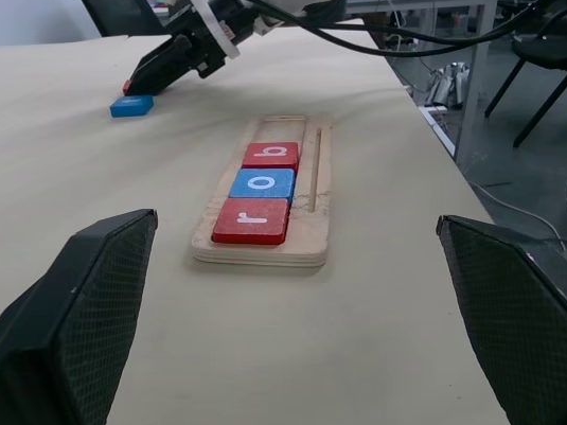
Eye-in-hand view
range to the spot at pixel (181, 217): 8 in
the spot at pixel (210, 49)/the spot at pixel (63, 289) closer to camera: The spot at pixel (63, 289)
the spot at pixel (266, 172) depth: 9 in
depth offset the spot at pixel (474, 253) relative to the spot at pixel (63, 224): -5 in
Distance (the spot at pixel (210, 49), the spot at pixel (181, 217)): 8 in
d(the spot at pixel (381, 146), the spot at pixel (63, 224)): 8 in
